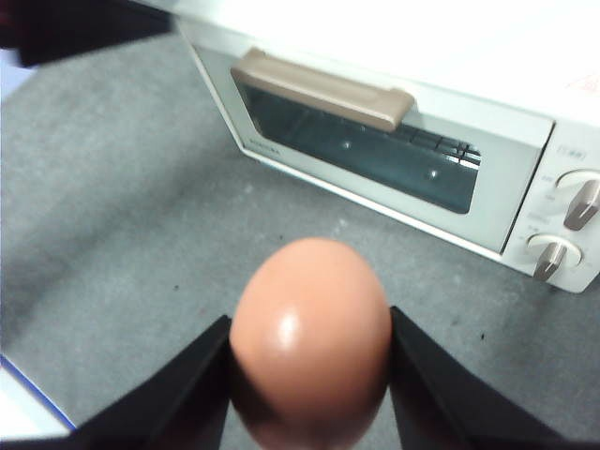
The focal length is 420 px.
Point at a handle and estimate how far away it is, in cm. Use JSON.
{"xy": [373, 107], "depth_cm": 26.7}
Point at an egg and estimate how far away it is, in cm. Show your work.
Location: (311, 332)
Opposite edges: (230, 344), (389, 344)
Size in the image = 389 - 230 = 159 px
Actual size ≈ 3.9 cm
Distance = focal length × actual size / size in the image = 420 × 3.9 / 159 = 10.3 cm
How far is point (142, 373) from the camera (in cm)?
40.8
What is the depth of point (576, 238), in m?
0.288
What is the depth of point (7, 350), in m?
0.450
